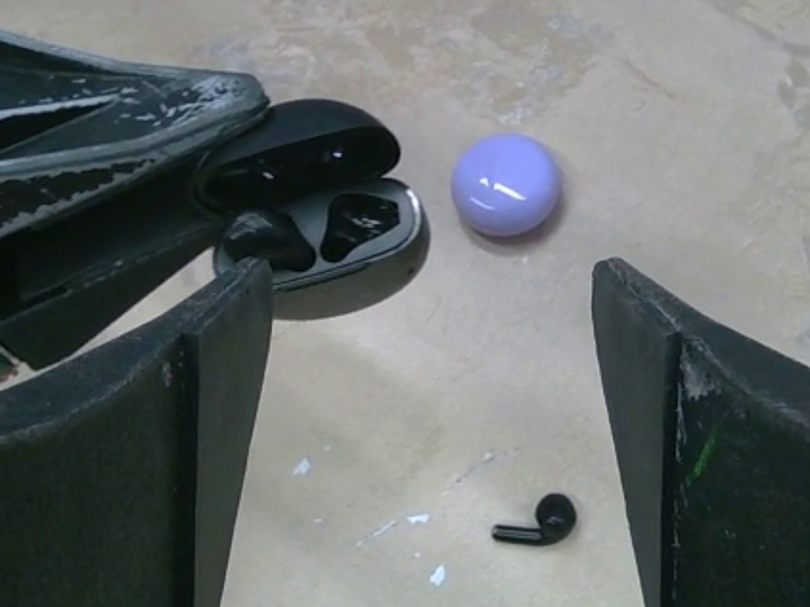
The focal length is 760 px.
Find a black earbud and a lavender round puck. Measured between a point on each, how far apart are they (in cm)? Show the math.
Black earbud: pixel (554, 512), depth ≈ 28.0 cm
Lavender round puck: pixel (508, 180), depth ≈ 33.7 cm
Gap across the image ≈ 12.5 cm
Depth gap = 33.7 - 28.0 = 5.7 cm
Straight-line distance = √(gap across the image² + depth gap²) = √(12.5² + 5.7²) = 13.7 cm
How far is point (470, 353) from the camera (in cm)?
32.5
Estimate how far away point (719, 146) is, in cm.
34.7
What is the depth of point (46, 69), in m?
0.182
